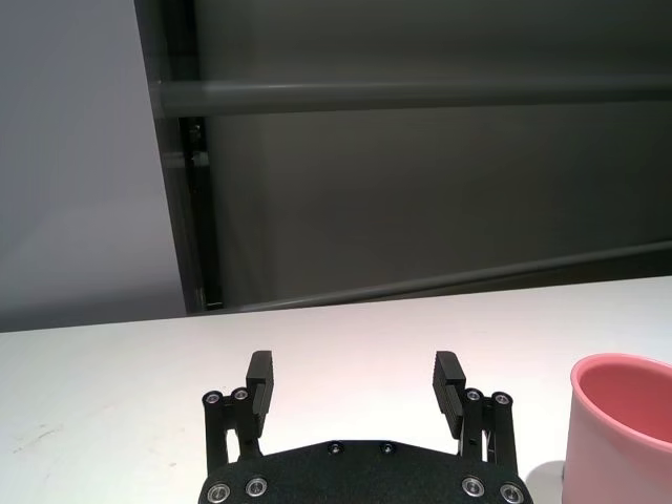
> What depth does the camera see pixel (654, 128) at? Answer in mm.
1054 mm.
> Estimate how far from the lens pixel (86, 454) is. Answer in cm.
27.1 cm.
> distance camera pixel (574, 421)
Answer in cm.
19.7 cm.
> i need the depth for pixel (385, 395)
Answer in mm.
321 mm.
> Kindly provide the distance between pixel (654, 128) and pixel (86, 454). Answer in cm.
134.5 cm.
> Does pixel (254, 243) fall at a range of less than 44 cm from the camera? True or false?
False.
